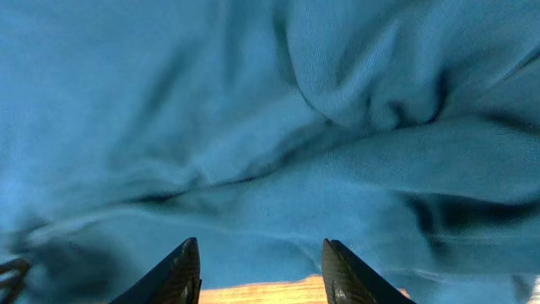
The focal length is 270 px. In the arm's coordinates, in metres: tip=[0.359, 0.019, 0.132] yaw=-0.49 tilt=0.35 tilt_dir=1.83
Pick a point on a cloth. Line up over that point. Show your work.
Cloth: at (261, 127)
Going straight down, the gripper lands at: (303, 174)
Error right in the picture ≈ -0.031 m
Error up in the picture ≈ 0.035 m
Picture right, in the arm's axes = (cos(yaw), sin(yaw)) = (cos(-0.49), sin(-0.49)) = (0.882, -0.471)
Picture up, in the arm's axes = (-sin(yaw), cos(yaw)) = (0.471, 0.882)
Move = error right * picture right + error up * picture up = -0.031 * (0.882, -0.471) + 0.035 * (0.471, 0.882) = (-0.011, 0.045) m
Goal = tip + move = (0.359, 0.019) + (-0.011, 0.045) = (0.348, 0.064) m
Length of the move = sqrt((-0.011)^2 + 0.045^2) = 0.046 m
Lined up already (within 0.02 m)? 0.046 >= 0.02, so no
